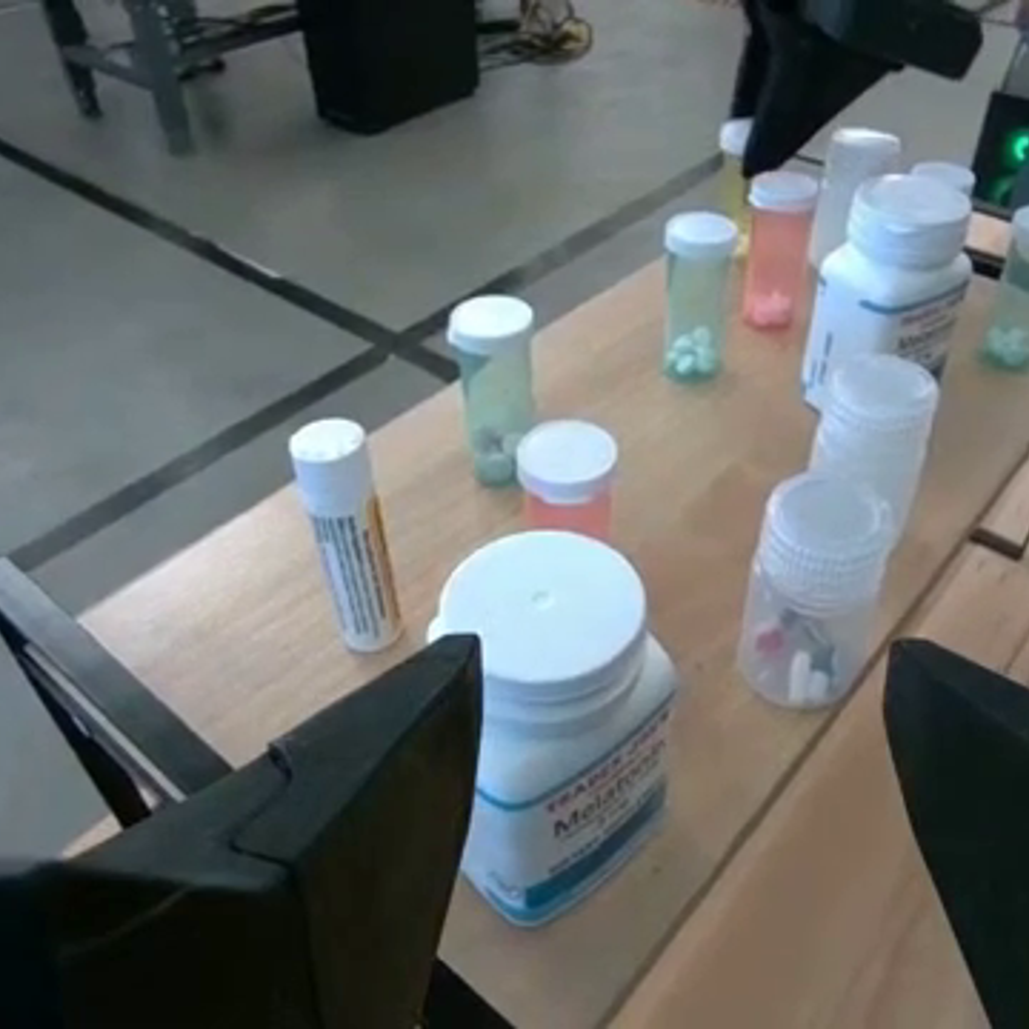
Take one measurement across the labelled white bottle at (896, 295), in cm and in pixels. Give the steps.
True span ≈ 5.0 cm
Edges: (818, 282), (958, 307)
Apparent span = √((958 - 818)² + (307 - 282)²) = 142 px
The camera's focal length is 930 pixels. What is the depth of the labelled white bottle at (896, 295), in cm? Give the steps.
Distance = focal length × true span / apparent span = 930 × 5.0 / 142 = 32.7 cm
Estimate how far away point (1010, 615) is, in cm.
48.0
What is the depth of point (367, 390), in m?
2.04
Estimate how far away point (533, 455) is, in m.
0.24
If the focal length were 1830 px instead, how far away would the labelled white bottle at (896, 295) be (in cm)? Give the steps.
Distance = focal length × true span / apparent span = 1830 × 5.0 / 142 = 64.4 cm
